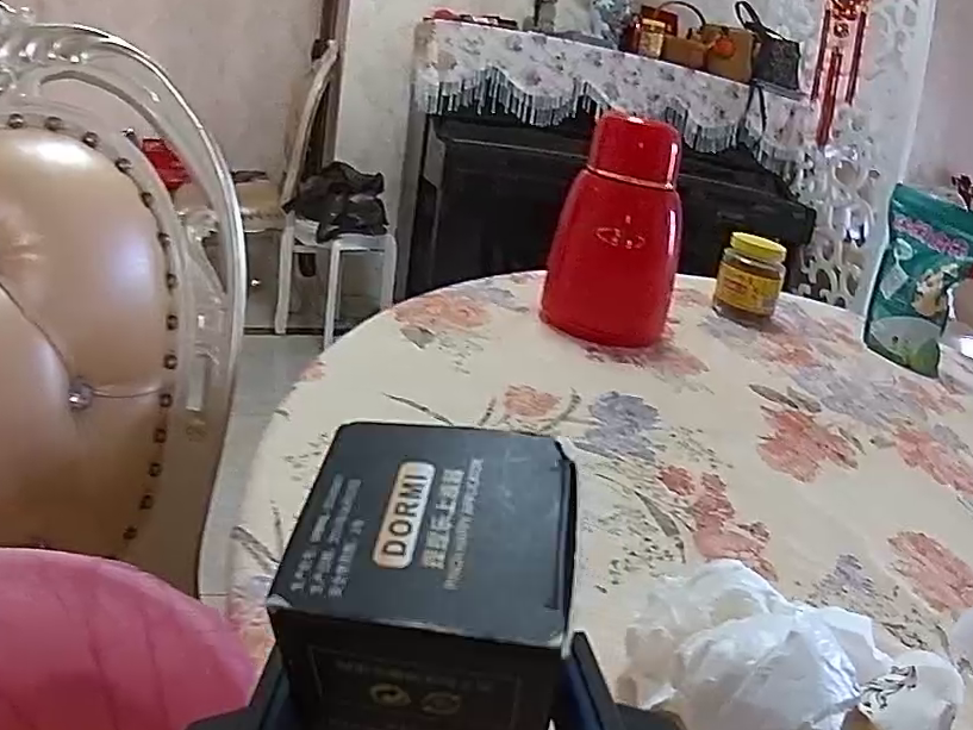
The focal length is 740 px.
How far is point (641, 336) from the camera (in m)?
0.729
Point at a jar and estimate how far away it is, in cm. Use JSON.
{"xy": [749, 275], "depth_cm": 86.1}
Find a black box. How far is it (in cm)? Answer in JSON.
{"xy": [419, 593], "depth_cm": 9.0}
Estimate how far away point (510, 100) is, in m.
2.246
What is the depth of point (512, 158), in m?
2.215
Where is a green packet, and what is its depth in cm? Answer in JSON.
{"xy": [935, 238], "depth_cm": 79.9}
